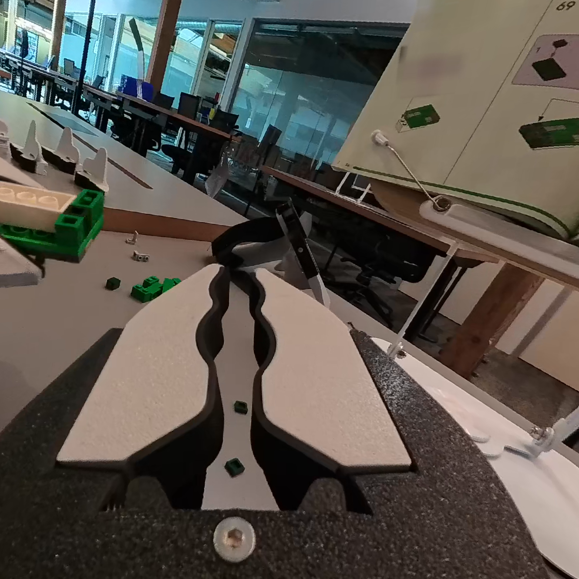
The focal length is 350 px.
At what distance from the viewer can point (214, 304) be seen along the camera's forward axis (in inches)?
4.02

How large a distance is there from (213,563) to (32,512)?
0.100 ft

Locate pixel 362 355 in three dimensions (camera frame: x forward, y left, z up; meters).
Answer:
(0.090, -0.017, -0.017)

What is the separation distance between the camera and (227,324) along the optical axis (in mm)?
331

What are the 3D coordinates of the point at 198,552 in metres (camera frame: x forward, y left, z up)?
(0.046, 0.013, -0.036)

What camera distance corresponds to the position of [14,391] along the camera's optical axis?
16.6cm

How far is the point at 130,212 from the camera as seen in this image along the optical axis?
43.1 centimetres

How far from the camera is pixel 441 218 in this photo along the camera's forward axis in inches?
11.44

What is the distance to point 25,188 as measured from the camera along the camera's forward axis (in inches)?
4.93

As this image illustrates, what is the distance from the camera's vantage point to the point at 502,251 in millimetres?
287

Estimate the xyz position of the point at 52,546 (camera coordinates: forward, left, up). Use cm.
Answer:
(4.3, 3.3, -3.5)

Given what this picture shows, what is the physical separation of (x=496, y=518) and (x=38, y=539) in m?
0.07

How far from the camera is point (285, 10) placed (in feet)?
15.79

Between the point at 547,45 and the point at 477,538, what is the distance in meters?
0.34

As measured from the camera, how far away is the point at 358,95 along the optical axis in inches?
170.64
